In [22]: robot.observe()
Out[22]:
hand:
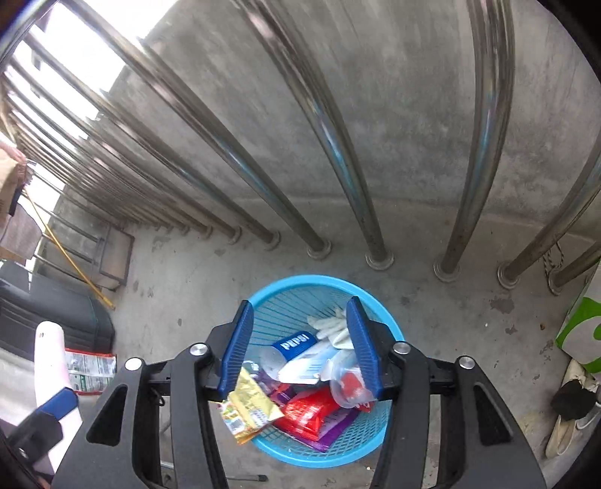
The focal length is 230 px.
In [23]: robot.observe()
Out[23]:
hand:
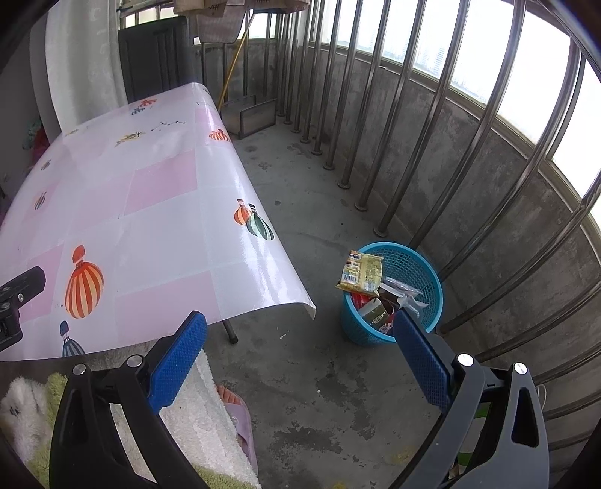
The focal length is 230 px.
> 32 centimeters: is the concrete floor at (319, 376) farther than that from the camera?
yes
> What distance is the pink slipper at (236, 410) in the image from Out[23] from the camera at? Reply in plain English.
Looking through the camera, the pink slipper at (236, 410) in the image from Out[23] is about 43.7 centimeters away.
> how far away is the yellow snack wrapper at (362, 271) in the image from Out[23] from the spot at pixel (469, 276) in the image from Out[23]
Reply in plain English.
The Euclidean distance from the spot at pixel (469, 276) in the image from Out[23] to the yellow snack wrapper at (362, 271) in the image from Out[23] measures 47.1 centimeters.
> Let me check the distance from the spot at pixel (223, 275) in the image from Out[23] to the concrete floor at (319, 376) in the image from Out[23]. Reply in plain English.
The estimated distance from the concrete floor at (319, 376) in the image from Out[23] to the spot at pixel (223, 275) in the image from Out[23] is 51.0 centimeters.
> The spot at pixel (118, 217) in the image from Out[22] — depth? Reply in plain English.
The camera is separated from the spot at pixel (118, 217) in the image from Out[22] by 121.8 centimeters.
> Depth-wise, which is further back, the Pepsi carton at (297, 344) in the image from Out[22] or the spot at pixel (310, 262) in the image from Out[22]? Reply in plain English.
Measured from the camera, the farther of the Pepsi carton at (297, 344) in the image from Out[22] and the spot at pixel (310, 262) in the image from Out[22] is the spot at pixel (310, 262) in the image from Out[22].
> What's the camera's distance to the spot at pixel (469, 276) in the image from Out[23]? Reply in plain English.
The spot at pixel (469, 276) in the image from Out[23] lies at roughly 62.7 centimeters from the camera.
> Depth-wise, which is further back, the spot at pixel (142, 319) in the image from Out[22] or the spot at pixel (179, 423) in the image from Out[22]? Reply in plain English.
Looking at the spot at pixel (142, 319) in the image from Out[22] and the spot at pixel (179, 423) in the image from Out[22], the one further back is the spot at pixel (142, 319) in the image from Out[22].
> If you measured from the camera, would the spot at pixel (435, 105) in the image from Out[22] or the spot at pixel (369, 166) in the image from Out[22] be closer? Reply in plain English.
Between the spot at pixel (435, 105) in the image from Out[22] and the spot at pixel (369, 166) in the image from Out[22], the one that comes first in depth is the spot at pixel (435, 105) in the image from Out[22].
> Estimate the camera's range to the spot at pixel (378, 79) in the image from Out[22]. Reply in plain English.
The spot at pixel (378, 79) in the image from Out[22] appears at a camera distance of 30.0 centimeters.
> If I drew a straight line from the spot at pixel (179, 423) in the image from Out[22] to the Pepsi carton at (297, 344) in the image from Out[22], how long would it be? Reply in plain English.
The segment joining the spot at pixel (179, 423) in the image from Out[22] and the Pepsi carton at (297, 344) in the image from Out[22] has a length of 28.4 centimeters.
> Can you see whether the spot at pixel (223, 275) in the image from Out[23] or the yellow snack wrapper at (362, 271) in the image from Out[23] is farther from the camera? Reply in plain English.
Of the spot at pixel (223, 275) in the image from Out[23] and the yellow snack wrapper at (362, 271) in the image from Out[23], the one sitting further away is the yellow snack wrapper at (362, 271) in the image from Out[23].
